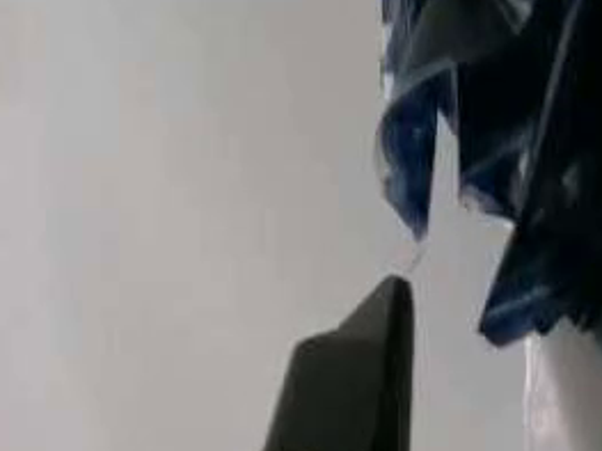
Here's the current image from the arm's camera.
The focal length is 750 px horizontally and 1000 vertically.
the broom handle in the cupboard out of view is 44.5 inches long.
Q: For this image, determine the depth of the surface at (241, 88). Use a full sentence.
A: The distance between the camera and the surface at (241, 88) comes out to 24.4 cm.
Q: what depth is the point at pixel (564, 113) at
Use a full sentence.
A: From where the picture was taken, the point at pixel (564, 113) is about 11.1 cm away.
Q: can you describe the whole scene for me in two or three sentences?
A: it's a blurry close-up against a plain light grey background. something dark blue and shiny with ragged edges hangs in from the upper right, and a dark, angular piece pokes up from the bottom. there's also something pale and whitish in the lower right corner.
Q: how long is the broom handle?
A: the broom handle is 44.5 inches long.
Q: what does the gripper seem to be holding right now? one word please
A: nothing
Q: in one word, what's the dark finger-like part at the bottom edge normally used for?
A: grasping
